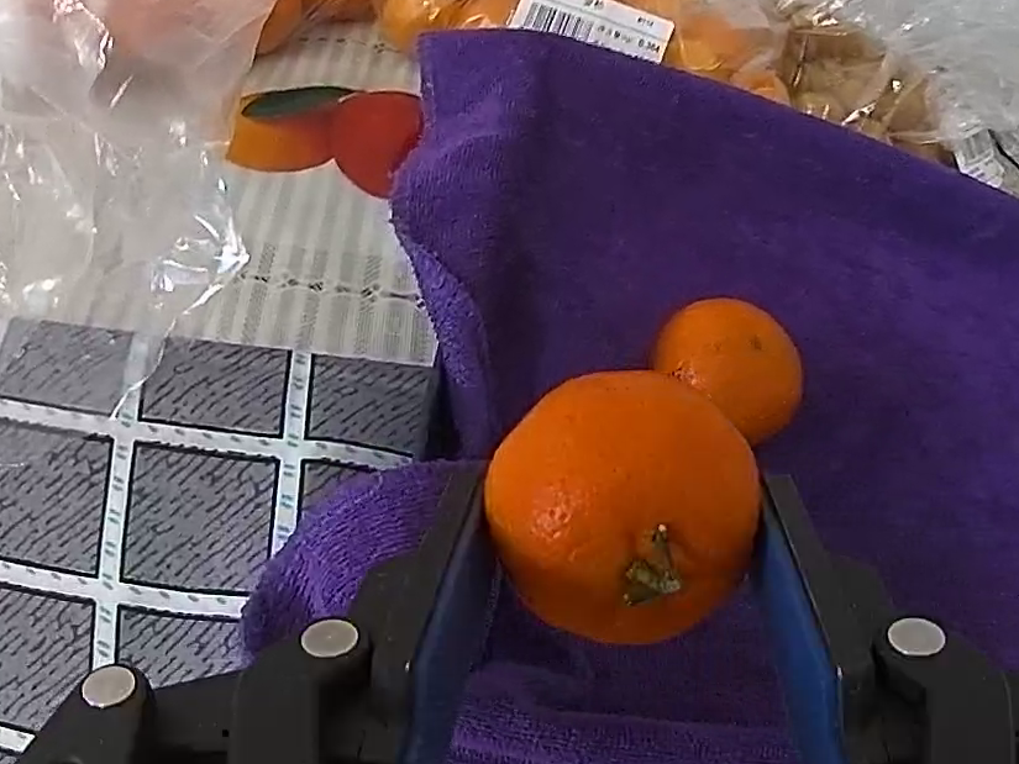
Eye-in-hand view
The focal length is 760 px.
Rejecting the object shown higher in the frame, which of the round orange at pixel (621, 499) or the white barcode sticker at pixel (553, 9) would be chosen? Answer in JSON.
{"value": "the round orange"}
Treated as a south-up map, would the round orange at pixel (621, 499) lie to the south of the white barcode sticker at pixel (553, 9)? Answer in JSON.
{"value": "no"}
